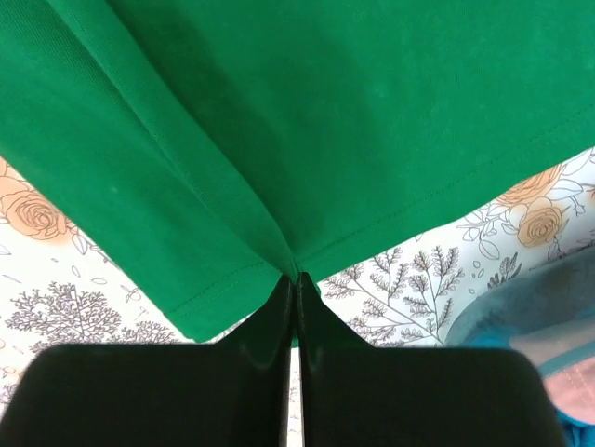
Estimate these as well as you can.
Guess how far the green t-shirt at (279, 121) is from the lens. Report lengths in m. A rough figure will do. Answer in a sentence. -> The range from the camera to the green t-shirt at (279, 121) is 0.16 m.
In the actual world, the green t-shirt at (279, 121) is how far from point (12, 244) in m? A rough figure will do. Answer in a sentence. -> The distance separating the green t-shirt at (279, 121) and point (12, 244) is roughly 0.14 m.
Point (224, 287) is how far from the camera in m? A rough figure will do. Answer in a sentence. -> Judging by eye, point (224, 287) is 0.20 m from the camera.
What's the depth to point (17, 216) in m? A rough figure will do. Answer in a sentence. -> The range from the camera to point (17, 216) is 0.17 m.
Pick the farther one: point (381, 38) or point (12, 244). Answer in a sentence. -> Of point (381, 38) and point (12, 244), the camera is farther from point (12, 244).
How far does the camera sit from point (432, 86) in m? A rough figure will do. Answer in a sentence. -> From where the picture was taken, point (432, 86) is about 0.16 m away.
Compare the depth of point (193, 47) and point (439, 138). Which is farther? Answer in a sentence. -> Comparing point (439, 138) and point (193, 47), the more distant object is point (439, 138).
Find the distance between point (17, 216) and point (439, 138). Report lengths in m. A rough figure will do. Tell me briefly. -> Straight-line distance, point (17, 216) to point (439, 138): 0.20 m.
